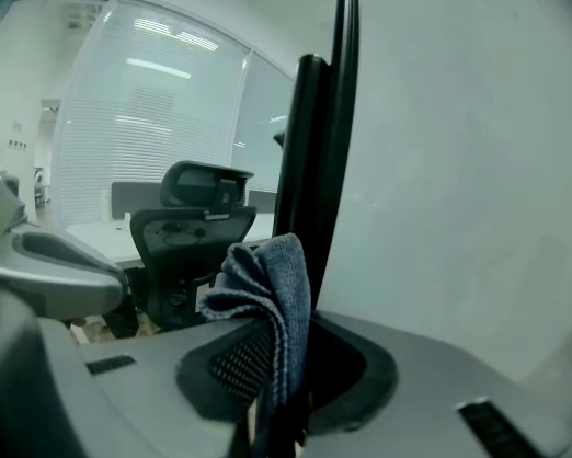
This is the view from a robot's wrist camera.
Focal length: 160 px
[INFO] viewer distance to the surface at (238,88): 119 centimetres
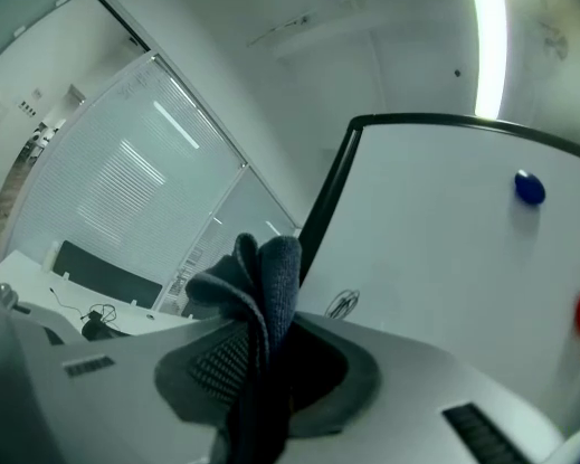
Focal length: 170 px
[INFO] viewer distance to the surface at (186,225): 125 centimetres
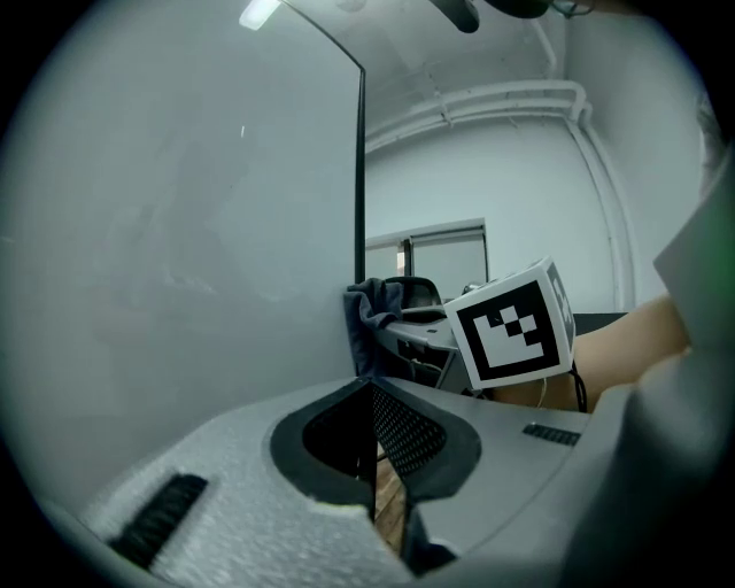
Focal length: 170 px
[INFO] viewer distance to the surface at (473,354): 9 centimetres
